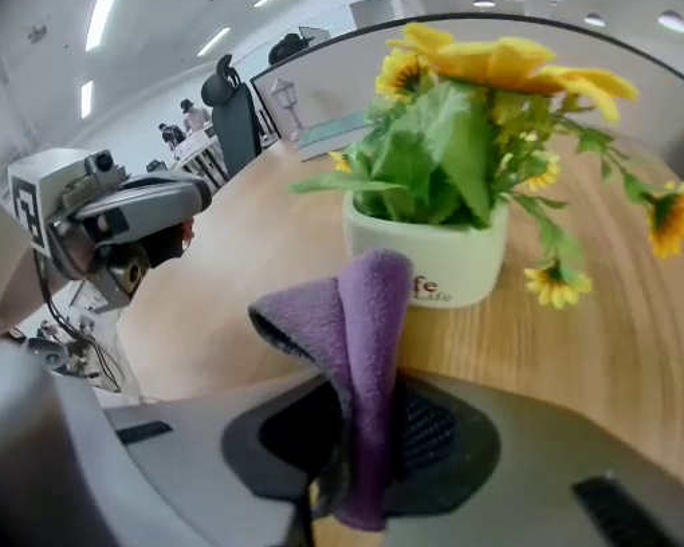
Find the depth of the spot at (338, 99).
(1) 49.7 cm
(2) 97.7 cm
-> 1
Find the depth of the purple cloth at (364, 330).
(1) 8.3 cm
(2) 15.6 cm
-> 1
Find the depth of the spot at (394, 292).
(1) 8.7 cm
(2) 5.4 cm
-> 1
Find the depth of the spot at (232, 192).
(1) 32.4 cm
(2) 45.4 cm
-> 2
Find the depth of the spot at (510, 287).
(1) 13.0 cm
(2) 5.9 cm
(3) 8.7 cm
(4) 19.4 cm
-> 1
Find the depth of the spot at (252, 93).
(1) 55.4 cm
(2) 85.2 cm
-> 1
